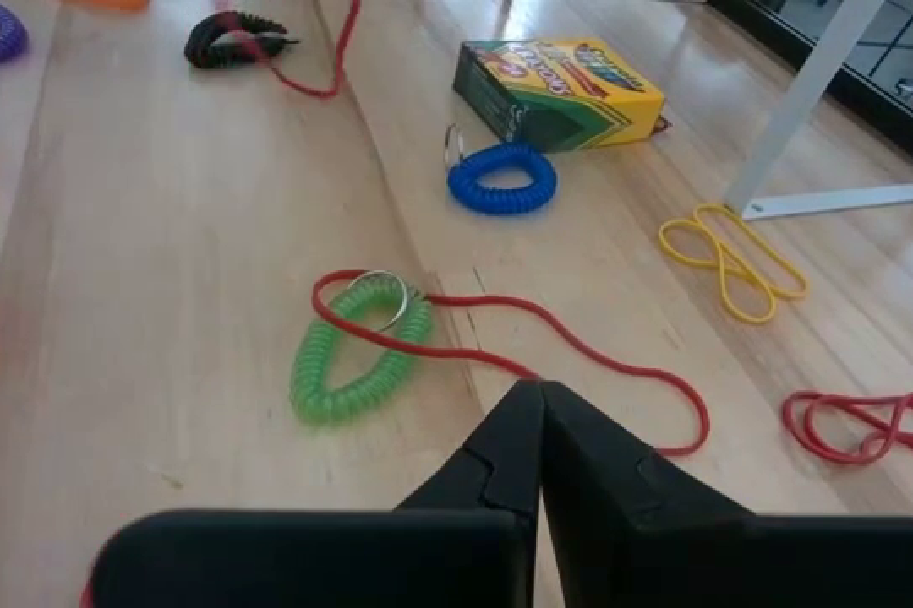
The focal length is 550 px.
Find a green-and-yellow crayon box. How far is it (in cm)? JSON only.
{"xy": [557, 93], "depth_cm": 28.1}
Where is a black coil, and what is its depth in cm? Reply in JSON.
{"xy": [212, 53], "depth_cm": 27.7}
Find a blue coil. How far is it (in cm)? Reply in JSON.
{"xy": [496, 201], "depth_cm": 24.6}
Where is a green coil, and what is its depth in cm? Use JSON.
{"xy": [323, 406], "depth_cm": 16.8}
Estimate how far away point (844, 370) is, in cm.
23.1
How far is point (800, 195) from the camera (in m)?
0.319
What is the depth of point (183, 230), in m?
0.205
